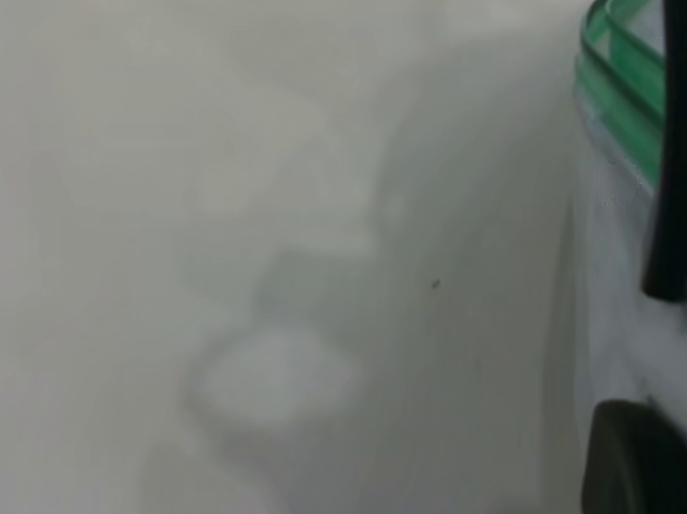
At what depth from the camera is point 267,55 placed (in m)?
0.310

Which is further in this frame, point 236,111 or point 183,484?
point 236,111

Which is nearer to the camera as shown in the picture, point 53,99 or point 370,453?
point 370,453

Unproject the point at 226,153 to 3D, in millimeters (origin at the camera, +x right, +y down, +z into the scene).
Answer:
(-42, -37, 284)

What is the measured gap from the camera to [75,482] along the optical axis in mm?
209

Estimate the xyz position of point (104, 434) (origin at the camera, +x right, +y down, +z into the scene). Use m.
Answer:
(-0.065, 0.049, 0.218)

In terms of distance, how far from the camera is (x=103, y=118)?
0.956 ft

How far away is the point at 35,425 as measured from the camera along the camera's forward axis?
0.715 ft

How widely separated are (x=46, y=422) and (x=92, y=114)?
122 mm

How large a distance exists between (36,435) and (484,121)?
0.600ft

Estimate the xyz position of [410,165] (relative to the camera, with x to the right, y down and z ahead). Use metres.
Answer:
(0.024, -0.033, 0.281)

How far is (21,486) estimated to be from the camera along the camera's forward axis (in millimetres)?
208

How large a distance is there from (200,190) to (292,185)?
0.031 meters

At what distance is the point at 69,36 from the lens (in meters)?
0.314

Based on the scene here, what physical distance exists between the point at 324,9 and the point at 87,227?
0.132 m

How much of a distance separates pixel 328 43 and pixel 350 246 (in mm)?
95

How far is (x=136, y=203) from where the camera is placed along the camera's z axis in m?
0.270

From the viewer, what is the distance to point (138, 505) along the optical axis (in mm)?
206

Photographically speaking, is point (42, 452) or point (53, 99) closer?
point (42, 452)

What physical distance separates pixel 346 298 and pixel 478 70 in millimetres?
112

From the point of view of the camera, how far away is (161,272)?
0.255 meters
